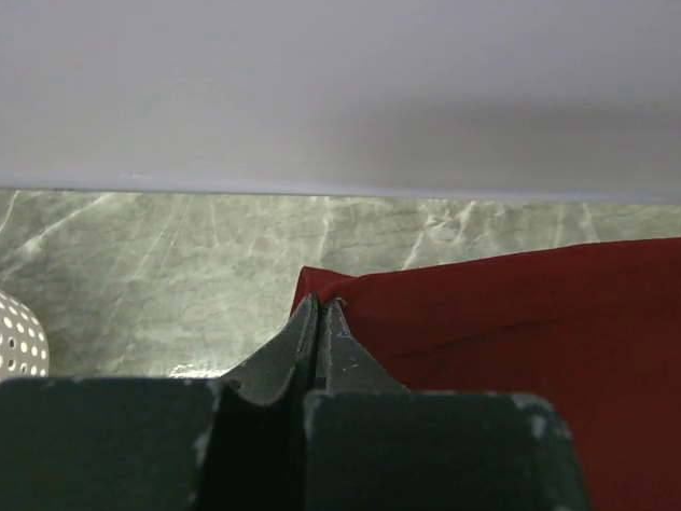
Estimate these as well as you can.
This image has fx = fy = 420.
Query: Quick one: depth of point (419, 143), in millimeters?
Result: Around 280 mm.
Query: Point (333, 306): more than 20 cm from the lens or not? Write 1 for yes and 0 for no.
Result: 0
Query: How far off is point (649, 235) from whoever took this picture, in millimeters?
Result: 308 mm or so.
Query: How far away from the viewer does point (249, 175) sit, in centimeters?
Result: About 30.8 cm from the camera.
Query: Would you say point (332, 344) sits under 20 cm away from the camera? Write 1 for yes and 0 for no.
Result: 1
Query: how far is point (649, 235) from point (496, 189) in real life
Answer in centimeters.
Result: Straight line: 11.8 cm.
